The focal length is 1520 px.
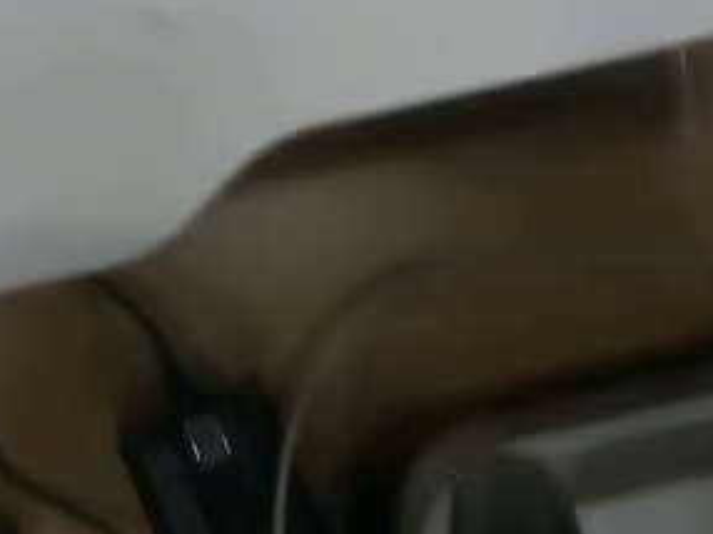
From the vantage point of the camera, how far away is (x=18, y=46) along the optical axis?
418mm

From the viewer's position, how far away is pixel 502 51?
433 millimetres

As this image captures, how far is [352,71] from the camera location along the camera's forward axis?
0.429 meters

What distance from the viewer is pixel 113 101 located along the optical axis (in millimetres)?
422

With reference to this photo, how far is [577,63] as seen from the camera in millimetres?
435

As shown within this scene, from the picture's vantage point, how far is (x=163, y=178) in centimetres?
42.6

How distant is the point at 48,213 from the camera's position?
0.423 meters

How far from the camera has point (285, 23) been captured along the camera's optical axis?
42.6 centimetres

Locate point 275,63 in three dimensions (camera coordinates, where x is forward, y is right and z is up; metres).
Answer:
(0.426, -0.023, 0.057)

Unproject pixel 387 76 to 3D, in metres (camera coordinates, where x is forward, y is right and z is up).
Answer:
(0.430, 0.009, 0.054)

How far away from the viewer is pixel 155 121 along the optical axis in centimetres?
42.4

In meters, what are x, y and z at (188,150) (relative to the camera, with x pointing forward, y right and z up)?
(0.426, -0.047, 0.033)
